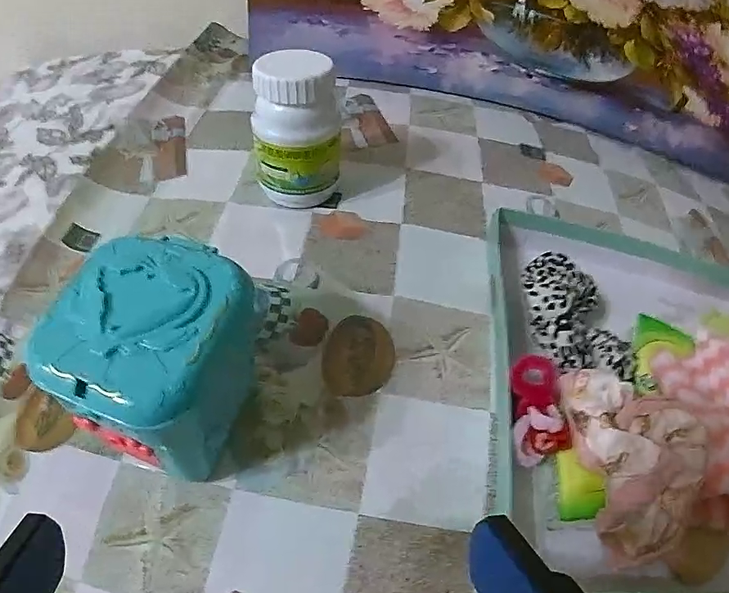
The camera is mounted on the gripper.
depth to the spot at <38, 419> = 22.8 cm
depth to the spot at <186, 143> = 39.8 cm
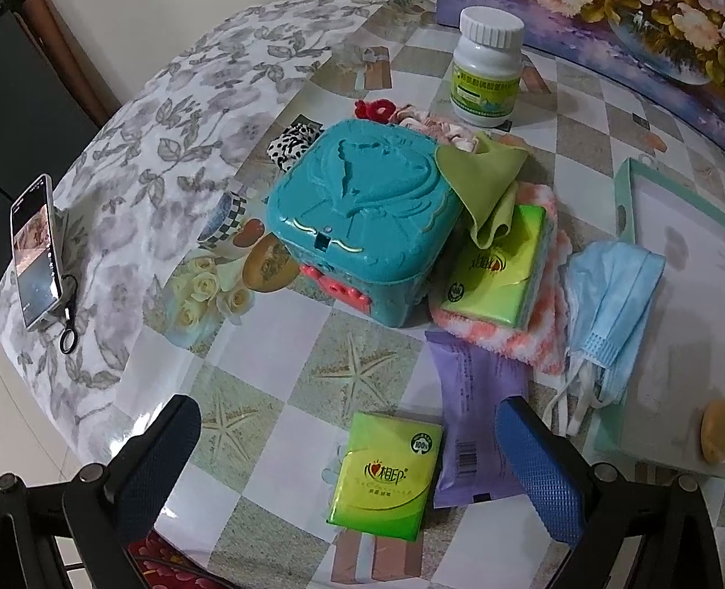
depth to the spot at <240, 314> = 22.1 cm
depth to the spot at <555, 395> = 18.3 cm
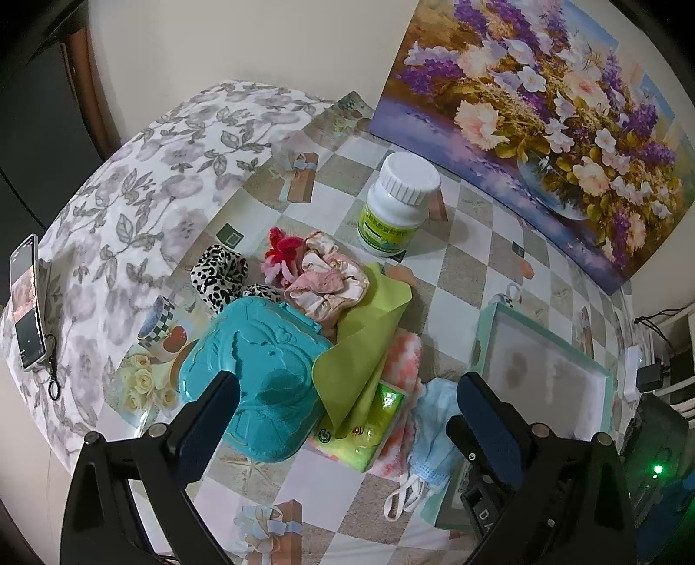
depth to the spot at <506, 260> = 31.4 cm
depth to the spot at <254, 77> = 39.9 cm
